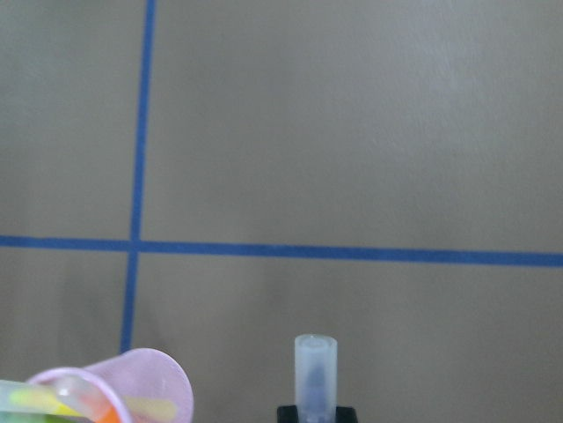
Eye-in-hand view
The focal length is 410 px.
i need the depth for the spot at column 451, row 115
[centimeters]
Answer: Approximately 32.7 centimeters.
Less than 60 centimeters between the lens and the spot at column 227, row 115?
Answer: Yes.
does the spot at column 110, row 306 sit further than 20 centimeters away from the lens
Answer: Yes.
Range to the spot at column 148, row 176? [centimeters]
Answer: Approximately 36.8 centimeters.
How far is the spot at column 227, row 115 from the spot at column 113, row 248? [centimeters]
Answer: Approximately 15.7 centimeters.
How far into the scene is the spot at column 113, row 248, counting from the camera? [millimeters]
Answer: Approximately 362 millimeters.
